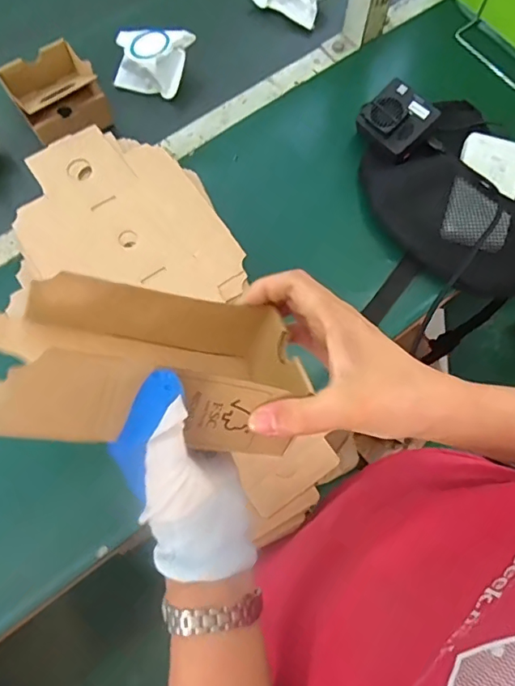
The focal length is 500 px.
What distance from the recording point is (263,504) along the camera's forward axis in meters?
0.447

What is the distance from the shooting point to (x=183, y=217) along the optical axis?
0.543 m

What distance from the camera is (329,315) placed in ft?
0.987

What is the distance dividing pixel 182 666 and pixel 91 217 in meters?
0.437

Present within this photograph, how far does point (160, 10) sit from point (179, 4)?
0.106 ft

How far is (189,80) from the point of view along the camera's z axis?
0.702m

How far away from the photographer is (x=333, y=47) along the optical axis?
2.310 feet

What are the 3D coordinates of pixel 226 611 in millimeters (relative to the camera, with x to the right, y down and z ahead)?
(-18, 153, 283)

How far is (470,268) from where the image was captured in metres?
0.588

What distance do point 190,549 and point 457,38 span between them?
2.556 ft

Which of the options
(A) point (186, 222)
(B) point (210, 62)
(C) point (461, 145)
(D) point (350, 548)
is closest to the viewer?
(D) point (350, 548)

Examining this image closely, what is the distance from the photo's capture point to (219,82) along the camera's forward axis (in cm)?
79.0

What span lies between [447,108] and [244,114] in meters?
0.264

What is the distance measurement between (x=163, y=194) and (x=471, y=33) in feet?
1.717

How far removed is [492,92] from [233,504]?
706 millimetres

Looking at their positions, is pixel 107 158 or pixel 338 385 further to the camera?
pixel 107 158

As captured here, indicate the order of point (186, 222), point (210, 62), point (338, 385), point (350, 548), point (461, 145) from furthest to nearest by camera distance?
1. point (210, 62)
2. point (461, 145)
3. point (186, 222)
4. point (350, 548)
5. point (338, 385)

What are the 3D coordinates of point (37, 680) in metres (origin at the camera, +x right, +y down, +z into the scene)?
(-0.496, 0.763, 1.119)

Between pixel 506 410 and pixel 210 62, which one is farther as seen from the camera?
pixel 210 62

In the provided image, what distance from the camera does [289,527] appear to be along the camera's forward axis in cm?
45.4

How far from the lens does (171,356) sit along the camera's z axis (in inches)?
13.65

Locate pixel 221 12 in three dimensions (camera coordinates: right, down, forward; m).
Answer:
(-0.055, -0.504, 0.755)

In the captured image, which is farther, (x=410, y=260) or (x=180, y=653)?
(x=410, y=260)
